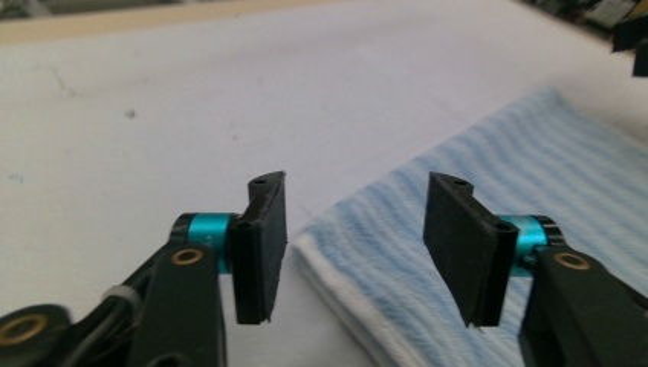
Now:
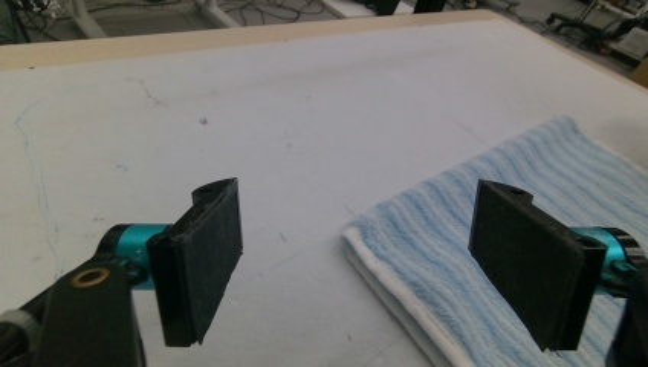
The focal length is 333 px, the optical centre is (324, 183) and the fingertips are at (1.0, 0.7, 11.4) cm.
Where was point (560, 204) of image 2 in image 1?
[549, 185]
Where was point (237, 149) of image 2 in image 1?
[171, 145]
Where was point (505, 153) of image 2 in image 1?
[485, 132]
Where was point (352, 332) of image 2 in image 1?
out of view
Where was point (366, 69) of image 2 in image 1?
[328, 45]
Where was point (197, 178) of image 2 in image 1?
[117, 185]
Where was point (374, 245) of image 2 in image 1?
[332, 254]
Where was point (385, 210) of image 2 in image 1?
[347, 209]
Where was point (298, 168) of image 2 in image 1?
[245, 165]
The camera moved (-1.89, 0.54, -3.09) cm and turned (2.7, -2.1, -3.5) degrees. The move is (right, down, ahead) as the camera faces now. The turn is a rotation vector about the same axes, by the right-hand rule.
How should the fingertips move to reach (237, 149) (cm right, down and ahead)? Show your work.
In image 1: (171, 145)
Lens distortion: small
Without the rotation = (171, 145) rotated by (-2.7, 2.1, 3.5) degrees = (188, 153)
Shift in x = 188 - 237 = -49 px
Pixels from centre = 188 - 324 = -136 px
Depth = (focal length · move right - pixels from centre · move ahead) / shift = (333 · (-1.89) - (-136) · (-3.09)) / (-49) = (-629.37 - 420.24) / (-49) = -1049.61 / (-49) = 21.4 cm
Right of the camera = (x - centre x) · depth / focal length = (237 - 324) · 21.4 / 333 = -5.6 cm
Down from the camera = (y - centre y) · depth / focal length = (149 - 183) · 21.4 / 333 = -2.2 cm
Offset = (right, down, depth) - fingertips = (-5.6, -2.2, 21.4) - (1.0, 0.7, 11.4) = (-6.6, -2.9, 10.0) cm
Would the fingertips close on that exact spot? no
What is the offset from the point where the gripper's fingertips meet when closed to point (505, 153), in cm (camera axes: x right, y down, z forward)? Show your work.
In image 1: (485, 132)
Lens distortion: small
Without the rotation = (485, 132) rotated by (-2.7, 2.1, 3.5) degrees = (502, 158)
Shift in y = 158 - 153 = 5 px, too small to triangulate
Depth ≈ 25.8 cm
Right of the camera = (x - centre x) · depth / focal length = (505 - 324) · 25.8 / 333 = 14.0 cm
Down from the camera = (y - centre y) · depth / focal length = (153 - 183) · 25.8 / 333 = -2.3 cm
Offset = (right, down, depth) - fingertips = (14.0, -2.3, 25.8) - (1.0, 0.7, 11.4) = (13.0, -3.0, 14.4) cm
Would the fingertips close on that exact spot? no
